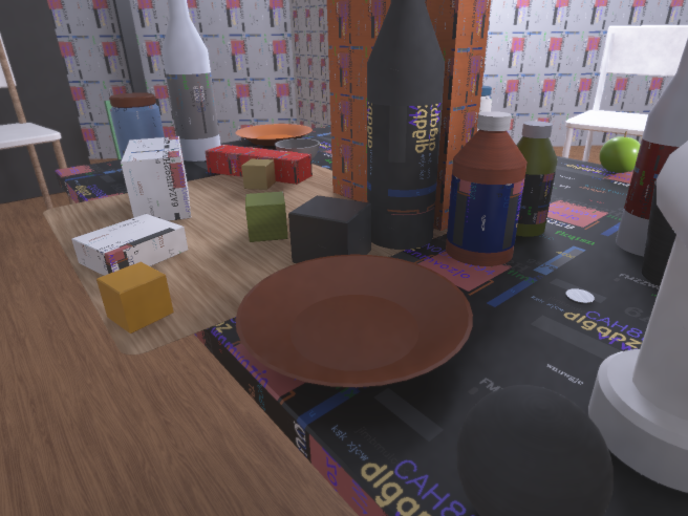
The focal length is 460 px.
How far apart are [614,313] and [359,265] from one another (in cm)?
22.0

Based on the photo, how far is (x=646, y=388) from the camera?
0.240 metres

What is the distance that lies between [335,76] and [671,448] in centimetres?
52.2

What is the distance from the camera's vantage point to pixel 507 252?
0.454 meters

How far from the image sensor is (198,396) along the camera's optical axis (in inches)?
46.52

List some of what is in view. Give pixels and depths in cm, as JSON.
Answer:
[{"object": "block", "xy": [329, 229], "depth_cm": 43.0}, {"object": "coin", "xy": [580, 296], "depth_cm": 39.6}, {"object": "box", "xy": [283, 162], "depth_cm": 69.9}]

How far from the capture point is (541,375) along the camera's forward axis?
311 mm

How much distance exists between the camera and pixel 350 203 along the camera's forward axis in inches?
18.17

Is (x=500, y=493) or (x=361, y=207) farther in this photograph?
(x=361, y=207)

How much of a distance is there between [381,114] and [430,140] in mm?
55

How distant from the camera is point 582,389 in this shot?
0.977 feet

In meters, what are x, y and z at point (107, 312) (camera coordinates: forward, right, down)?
(0.382, -0.194, 0.044)

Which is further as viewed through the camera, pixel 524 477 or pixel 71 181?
pixel 71 181

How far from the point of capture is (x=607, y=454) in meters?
0.192

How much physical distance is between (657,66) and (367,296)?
2.373m

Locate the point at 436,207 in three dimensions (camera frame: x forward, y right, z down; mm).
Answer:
(527, 109, -60)

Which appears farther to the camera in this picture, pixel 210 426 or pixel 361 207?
pixel 210 426

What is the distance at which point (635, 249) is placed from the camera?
46.9cm
